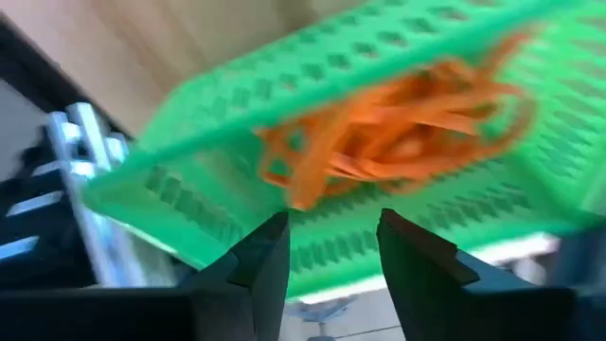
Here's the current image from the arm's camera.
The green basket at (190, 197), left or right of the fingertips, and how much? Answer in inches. Left by 2.2 in
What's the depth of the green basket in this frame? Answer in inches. 4.5 in
